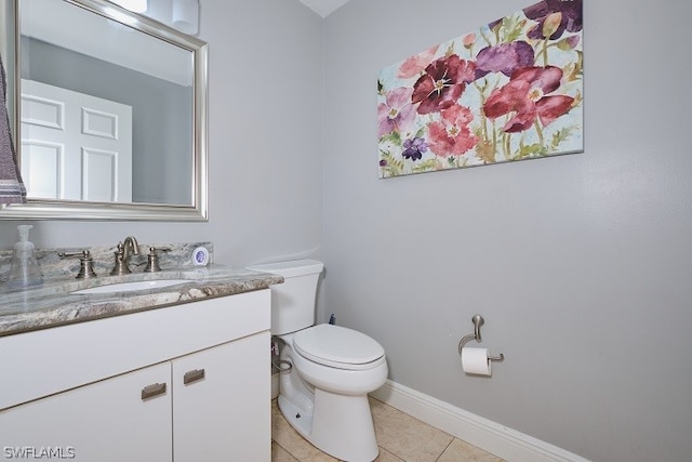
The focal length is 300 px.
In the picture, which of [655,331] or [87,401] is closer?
[87,401]

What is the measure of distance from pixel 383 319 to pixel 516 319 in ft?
2.24

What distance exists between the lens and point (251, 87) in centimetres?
162

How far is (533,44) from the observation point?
1187 millimetres

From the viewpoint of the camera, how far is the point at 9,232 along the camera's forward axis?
3.29ft

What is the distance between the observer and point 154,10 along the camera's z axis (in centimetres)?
129

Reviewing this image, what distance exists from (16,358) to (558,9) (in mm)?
1910

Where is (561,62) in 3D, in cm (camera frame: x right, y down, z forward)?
(80, -63, 113)

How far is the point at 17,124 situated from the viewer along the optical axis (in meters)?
1.03

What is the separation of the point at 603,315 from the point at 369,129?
4.46 ft

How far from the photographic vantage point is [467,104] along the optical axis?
53.6 inches

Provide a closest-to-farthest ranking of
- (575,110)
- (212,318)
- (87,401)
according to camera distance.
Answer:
(87,401), (212,318), (575,110)

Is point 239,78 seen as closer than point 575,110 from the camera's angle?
No

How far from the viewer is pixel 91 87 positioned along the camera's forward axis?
117cm

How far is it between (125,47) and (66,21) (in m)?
0.18

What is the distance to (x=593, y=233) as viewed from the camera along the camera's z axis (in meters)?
1.11

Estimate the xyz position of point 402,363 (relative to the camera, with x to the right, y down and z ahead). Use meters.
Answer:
(0.31, 0.71, 1.64)

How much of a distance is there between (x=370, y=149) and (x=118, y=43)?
3.99 feet

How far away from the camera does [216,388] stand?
96cm

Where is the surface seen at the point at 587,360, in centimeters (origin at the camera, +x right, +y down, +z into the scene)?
(89, 48, 112)

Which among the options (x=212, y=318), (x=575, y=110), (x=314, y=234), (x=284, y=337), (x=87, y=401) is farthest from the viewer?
(x=314, y=234)

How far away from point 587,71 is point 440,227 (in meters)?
0.79

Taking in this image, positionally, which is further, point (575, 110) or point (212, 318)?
point (575, 110)
